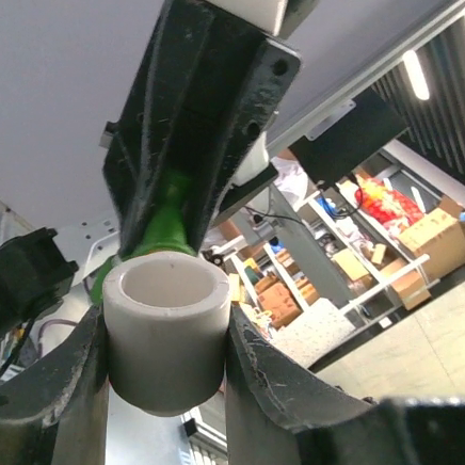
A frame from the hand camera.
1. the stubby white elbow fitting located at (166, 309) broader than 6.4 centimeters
Nope.
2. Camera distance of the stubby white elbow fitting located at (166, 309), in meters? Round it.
0.11 meters.
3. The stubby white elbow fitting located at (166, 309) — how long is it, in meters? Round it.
0.04 meters.
